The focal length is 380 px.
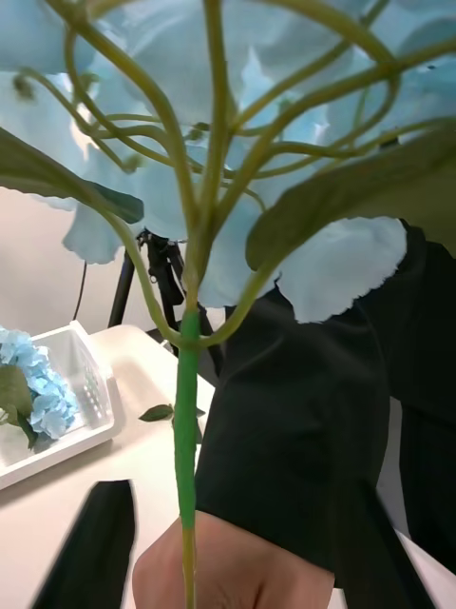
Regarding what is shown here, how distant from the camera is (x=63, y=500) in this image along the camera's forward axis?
511 mm

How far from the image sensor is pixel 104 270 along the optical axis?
6.722ft

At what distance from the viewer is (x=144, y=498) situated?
1.638ft

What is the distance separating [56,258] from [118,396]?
1.48 metres

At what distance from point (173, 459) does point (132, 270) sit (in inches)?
26.46

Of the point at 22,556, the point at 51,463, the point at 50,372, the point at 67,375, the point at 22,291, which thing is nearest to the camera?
the point at 22,556

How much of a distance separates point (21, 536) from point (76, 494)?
3.01 inches

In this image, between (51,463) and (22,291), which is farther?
(22,291)

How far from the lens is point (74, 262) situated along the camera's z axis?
1920mm

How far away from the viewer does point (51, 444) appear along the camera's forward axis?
0.59 metres

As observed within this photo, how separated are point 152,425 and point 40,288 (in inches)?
58.41

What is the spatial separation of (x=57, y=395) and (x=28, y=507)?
0.17 metres

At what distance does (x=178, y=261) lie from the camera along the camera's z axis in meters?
1.11

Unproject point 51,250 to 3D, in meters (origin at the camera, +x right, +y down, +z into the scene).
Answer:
(-0.844, -0.271, 1.833)

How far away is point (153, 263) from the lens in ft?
3.50

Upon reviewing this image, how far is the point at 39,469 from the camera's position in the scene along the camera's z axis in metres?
0.54

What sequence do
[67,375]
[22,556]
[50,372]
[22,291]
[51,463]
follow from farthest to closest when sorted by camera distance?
[22,291], [67,375], [50,372], [51,463], [22,556]

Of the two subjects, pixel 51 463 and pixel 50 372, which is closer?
pixel 51 463

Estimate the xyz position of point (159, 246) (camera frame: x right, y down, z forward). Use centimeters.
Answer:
(-18.1, -16.6, 105.8)

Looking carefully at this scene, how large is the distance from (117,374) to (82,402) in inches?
4.21

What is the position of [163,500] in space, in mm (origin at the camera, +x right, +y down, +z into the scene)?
(-79, 258, 493)

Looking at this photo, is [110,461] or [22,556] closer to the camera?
[22,556]

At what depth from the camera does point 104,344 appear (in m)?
0.92
